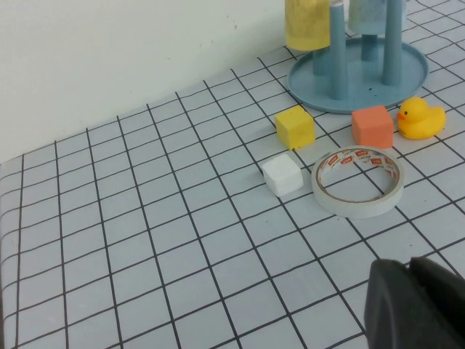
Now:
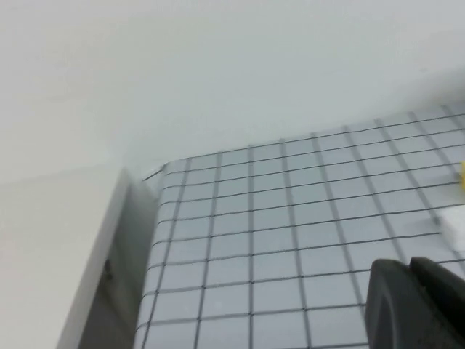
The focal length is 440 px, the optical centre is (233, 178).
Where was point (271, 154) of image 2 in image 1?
[109, 135]
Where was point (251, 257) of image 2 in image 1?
[106, 249]
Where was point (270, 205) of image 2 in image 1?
[117, 190]
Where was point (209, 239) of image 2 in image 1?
[61, 241]
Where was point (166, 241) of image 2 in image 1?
[16, 254]
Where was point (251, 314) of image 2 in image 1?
[115, 306]
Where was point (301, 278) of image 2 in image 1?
[157, 256]
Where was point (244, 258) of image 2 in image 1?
[99, 251]
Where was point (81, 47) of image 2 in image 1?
out of view
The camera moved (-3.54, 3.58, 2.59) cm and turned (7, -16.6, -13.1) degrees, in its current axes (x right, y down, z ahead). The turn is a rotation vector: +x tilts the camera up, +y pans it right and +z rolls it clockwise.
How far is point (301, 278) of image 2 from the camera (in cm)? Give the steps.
Match in image 1: (157, 256)
Lens distortion: small
Without the rotation = (157, 256) rotated by (-7, 16.6, 13.1) degrees = (262, 306)
Disparity in x = 262 - 301 = -39 px
Pixels from centre = 262 - 233 = 29 px
Depth = (focal length * move right - pixels from centre * move ahead) / disparity = (440 * (-3.54) - 29 * 2.59) / (-39) = (-1557.6 - 75.11) / (-39) = -1632.71 / (-39) = 41.9 cm
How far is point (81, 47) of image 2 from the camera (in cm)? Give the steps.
Match in image 1: out of view, so can't triangulate
Depth by eye ~ 60.3 cm
